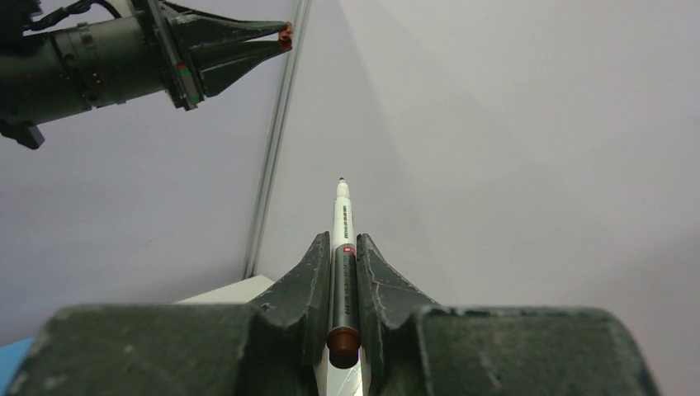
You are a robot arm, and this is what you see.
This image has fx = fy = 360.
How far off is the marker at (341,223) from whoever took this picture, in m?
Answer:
0.164m.
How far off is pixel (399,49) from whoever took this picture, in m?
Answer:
0.809m.
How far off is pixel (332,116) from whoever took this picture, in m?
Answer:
0.907m.
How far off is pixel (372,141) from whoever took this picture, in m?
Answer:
0.856m.
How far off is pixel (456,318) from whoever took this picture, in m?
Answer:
0.034m.
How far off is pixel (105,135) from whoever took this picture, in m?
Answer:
0.635m.
